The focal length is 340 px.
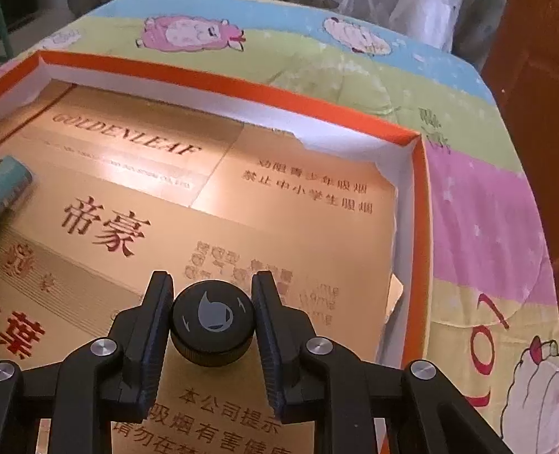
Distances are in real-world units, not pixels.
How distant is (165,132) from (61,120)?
0.08m

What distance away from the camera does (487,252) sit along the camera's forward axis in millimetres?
195

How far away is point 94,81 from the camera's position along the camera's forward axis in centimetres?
21.6

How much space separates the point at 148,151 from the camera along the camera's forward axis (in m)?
0.19

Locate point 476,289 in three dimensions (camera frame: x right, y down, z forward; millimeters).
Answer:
(117, 39, 177)

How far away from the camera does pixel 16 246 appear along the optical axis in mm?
136

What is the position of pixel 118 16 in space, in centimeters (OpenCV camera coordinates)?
(-19.1, -26.1, 33.2)

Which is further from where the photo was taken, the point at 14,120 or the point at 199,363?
the point at 14,120

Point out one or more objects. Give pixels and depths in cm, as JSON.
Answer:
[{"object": "round black knurled cap", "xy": [211, 323], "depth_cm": 10.9}]

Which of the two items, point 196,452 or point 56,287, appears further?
point 56,287

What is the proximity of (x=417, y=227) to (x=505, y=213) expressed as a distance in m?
0.12

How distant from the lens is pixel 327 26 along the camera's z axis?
36.9cm

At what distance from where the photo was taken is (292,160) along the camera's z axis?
20.2cm

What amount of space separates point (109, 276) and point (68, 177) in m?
0.07

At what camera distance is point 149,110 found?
213 millimetres

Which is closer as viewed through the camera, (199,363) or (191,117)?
(199,363)

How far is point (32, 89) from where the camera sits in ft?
0.68

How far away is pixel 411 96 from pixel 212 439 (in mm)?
312
